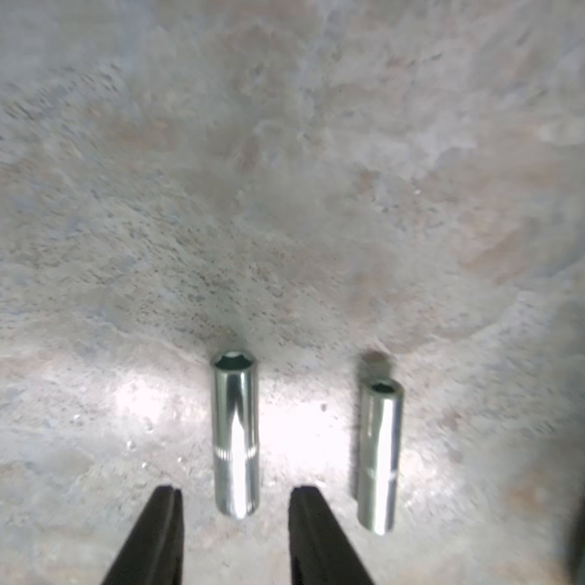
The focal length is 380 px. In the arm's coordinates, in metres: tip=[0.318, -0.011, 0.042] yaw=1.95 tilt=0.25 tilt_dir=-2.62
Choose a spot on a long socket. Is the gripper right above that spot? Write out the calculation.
Long socket: pixel (235, 433)
Going straight down, the gripper lands at: (239, 436)
Error right in the picture ≈ -0.001 m
Error up in the picture ≈ 0.000 m
Picture right, in the arm's axes = (cos(yaw), sin(yaw)) = (cos(1.95), sin(1.95)) = (-0.370, 0.929)
Picture up, in the arm's axes = (-sin(yaw), cos(yaw)) = (-0.929, -0.370)
Move = error right × picture right + error up × picture up = -0.001 × (-0.370, 0.929) + 0.000 × (-0.929, -0.370) = (0.000, -0.001) m
Goal = tip + move = (0.318, -0.011) + (0.000, -0.001) = (0.318, -0.012) m
Distance to move = √(0.000² + (-0.001)²) = 0.001 m
Lined up (within 0.02 m)? 0.001 < 0.02, so yes
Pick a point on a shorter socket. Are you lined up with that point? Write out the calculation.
Shorter socket: pixel (380, 456)
Going straight down, the gripper lands at: (239, 436)
Error right in the picture ≈ 0.042 m
Error up in the picture ≈ -0.002 m
Picture right, in the arm's axes = (cos(yaw), sin(yaw)) = (cos(1.95), sin(1.95)) = (-0.370, 0.929)
Picture up, in the arm's axes = (-sin(yaw), cos(yaw)) = (-0.929, -0.370)
Move = error right × picture right + error up × picture up = 0.042 × (-0.370, 0.929) + (-0.002) × (-0.929, -0.370) = (-0.014, 0.040) m
Goal = tip + move = (0.318, -0.011) + (-0.014, 0.040) = (0.304, 0.029) m
Distance to move = √((-0.014)² + 0.040²) = 0.042 m
Lined up (within 0.02 m)? 0.042 ≥ 0.02, so no
